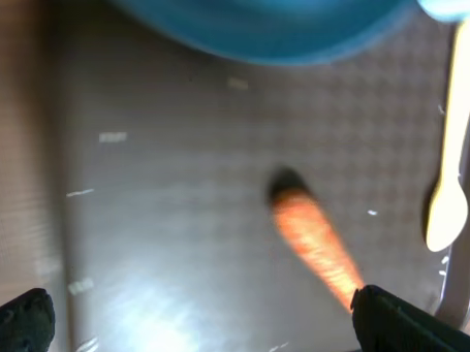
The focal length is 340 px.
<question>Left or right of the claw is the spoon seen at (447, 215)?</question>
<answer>right</answer>
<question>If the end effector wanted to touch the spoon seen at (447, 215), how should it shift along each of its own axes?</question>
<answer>right 0.183 meters, down 0.055 meters, forward 0.141 meters</answer>
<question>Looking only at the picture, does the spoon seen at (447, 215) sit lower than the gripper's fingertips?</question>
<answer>no</answer>
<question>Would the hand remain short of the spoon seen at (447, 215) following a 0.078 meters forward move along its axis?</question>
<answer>yes</answer>
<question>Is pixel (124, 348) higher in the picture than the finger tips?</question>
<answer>no</answer>
